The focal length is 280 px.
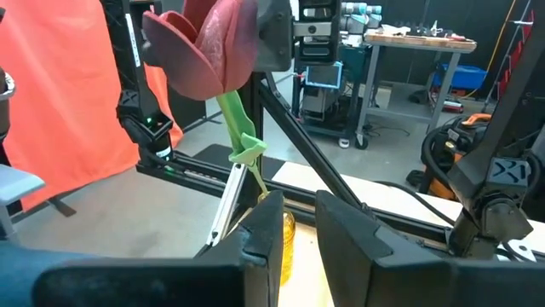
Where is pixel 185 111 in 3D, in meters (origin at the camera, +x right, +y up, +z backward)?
(-0.893, 0.443, -2.765)

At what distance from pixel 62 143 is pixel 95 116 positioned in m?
0.27

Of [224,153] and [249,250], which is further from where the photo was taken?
[224,153]

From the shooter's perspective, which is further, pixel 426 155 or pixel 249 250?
pixel 426 155

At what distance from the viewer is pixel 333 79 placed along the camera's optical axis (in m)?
2.33

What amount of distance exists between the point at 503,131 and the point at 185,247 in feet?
4.86

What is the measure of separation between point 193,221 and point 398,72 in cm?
269.9

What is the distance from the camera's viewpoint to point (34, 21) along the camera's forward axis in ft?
4.91

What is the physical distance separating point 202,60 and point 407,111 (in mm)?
2608

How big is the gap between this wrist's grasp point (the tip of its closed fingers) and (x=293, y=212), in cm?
38.1

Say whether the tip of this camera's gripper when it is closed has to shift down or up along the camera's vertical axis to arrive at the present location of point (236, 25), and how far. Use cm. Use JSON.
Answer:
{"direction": "up", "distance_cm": 7.3}

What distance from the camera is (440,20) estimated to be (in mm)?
3373

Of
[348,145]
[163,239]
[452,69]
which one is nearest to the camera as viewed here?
[163,239]

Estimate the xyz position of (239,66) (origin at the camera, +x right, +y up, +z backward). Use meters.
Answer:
(-0.015, 0.039, -0.121)

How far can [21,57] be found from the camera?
1.48 metres

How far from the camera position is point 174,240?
152.5cm

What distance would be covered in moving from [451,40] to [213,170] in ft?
7.25

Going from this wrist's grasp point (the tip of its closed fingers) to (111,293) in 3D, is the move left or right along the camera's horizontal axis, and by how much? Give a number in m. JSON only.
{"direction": "left", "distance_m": 0.032}

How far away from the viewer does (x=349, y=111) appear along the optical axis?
2666 mm

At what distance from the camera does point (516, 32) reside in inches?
122.08

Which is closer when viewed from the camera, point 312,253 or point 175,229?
point 312,253

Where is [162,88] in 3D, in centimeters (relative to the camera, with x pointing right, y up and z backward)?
(-95.1, 57.1, -233.4)

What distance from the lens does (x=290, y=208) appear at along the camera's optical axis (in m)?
0.49

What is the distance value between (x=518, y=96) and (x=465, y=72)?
3.80 metres

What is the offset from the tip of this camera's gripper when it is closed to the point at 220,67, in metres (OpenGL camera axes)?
(-0.033, 0.055, -0.006)

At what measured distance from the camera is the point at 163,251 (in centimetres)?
145.7

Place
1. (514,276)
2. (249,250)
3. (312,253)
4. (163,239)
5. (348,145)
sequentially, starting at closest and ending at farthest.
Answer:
(514,276) < (249,250) < (312,253) < (163,239) < (348,145)
